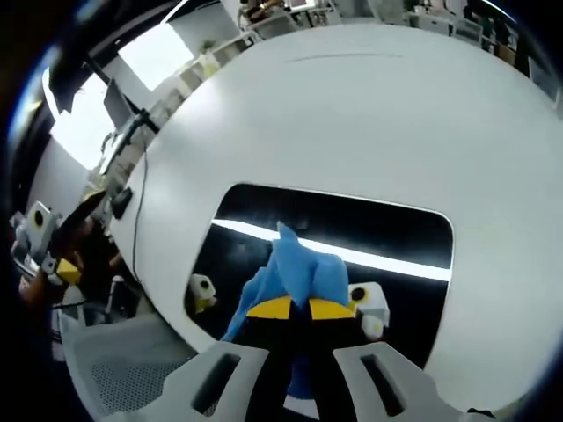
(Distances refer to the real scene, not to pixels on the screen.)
The spot at x=160, y=280 and the spot at x=291, y=264 are 20 cm apart.
Between the spot at x=415, y=150 and the spot at x=404, y=87, the one more in the foreground is the spot at x=415, y=150.
The spot at x=160, y=280 has a depth from the camera of 20 cm.
From the lens, the spot at x=291, y=264 is about 11 cm away.
